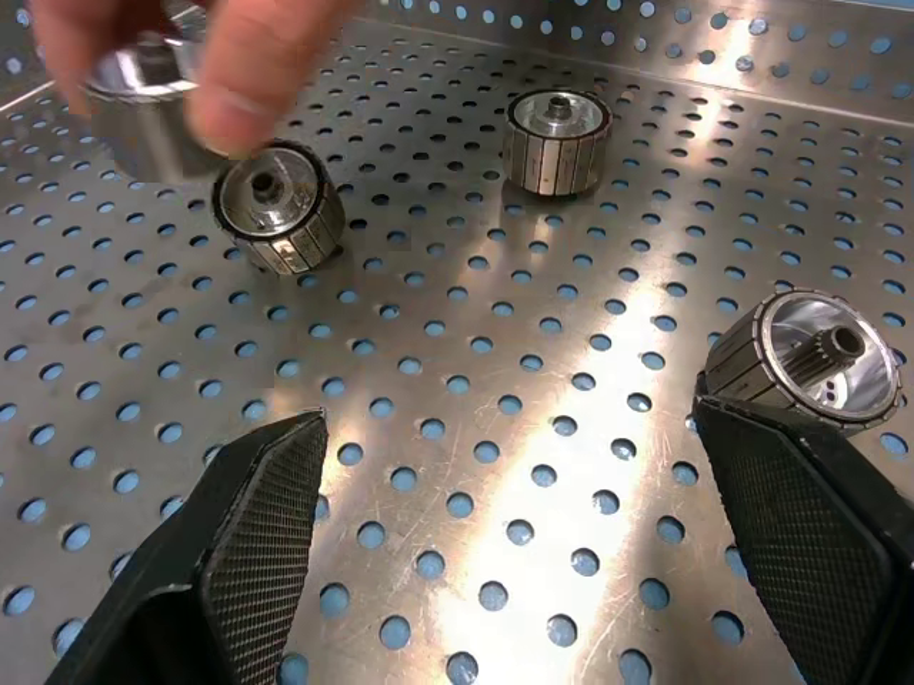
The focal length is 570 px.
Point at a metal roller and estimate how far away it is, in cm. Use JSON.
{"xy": [557, 132], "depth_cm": 21.2}
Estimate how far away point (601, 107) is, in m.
0.216
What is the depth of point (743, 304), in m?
0.192
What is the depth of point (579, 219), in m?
0.219
